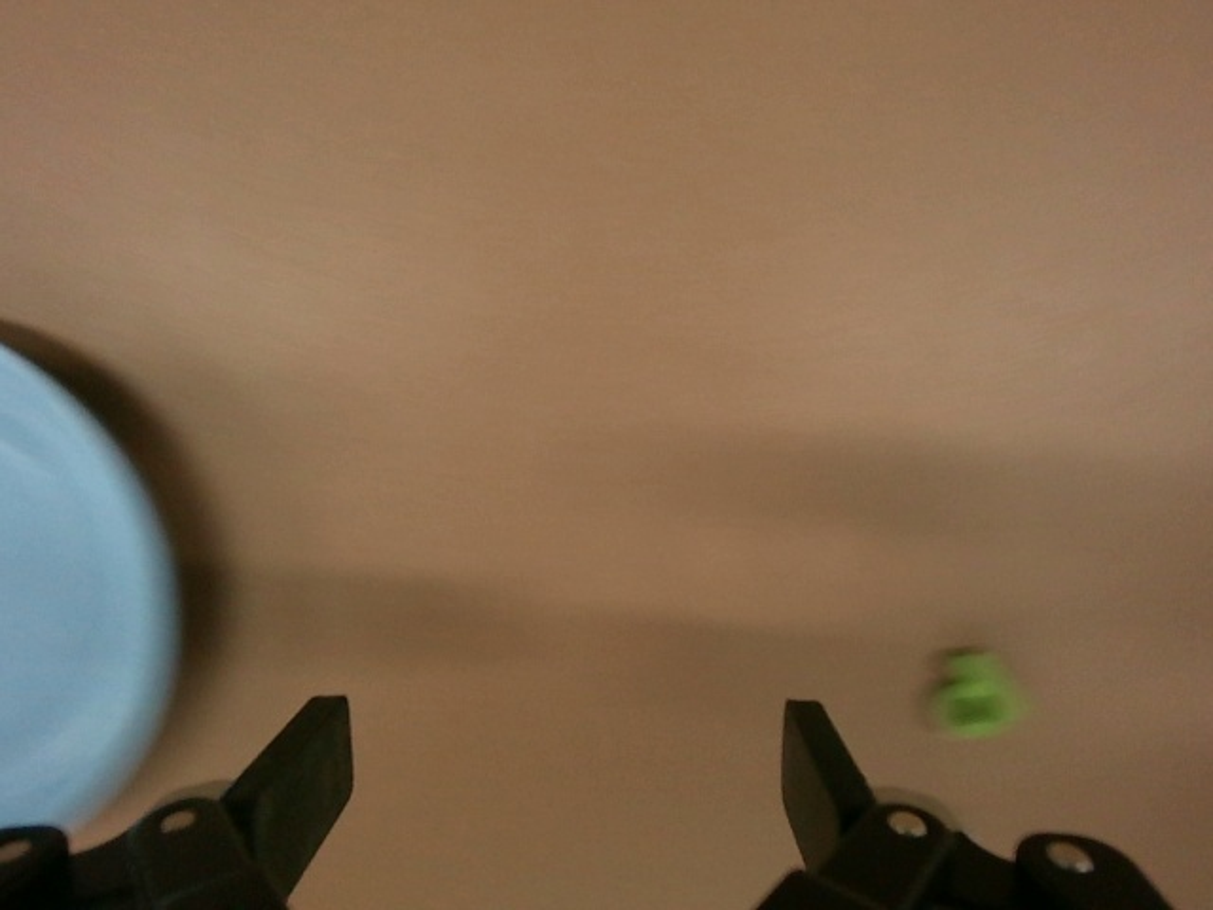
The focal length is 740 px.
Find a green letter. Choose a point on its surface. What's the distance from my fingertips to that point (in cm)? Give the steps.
Where the fingertips would meet: pixel (566, 740), depth ≈ 16.4 cm
Green letter: pixel (978, 694), depth ≈ 27.7 cm
Ahead = object depth - fingertip depth = 27.7 - 16.4 = 11.3 cm
Right of the fingertips ≈ 14.9 cm
Down from the fingertips ≈ 2.6 cm
Distance = √(ahead² + right² + down²) = √(11.3² + 14.9² + 2.6²) = 18.9 cm
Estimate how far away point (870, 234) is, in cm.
25.9
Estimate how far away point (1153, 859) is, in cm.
29.5
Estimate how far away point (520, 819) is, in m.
0.282
